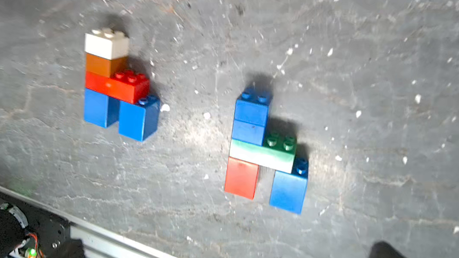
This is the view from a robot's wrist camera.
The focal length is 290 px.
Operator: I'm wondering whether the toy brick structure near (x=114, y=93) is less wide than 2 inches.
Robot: nope
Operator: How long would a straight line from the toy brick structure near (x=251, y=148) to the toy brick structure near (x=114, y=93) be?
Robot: 6.2 inches
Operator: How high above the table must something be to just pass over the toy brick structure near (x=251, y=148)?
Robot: 1.2 inches
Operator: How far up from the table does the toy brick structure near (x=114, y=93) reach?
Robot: 1.3 inches
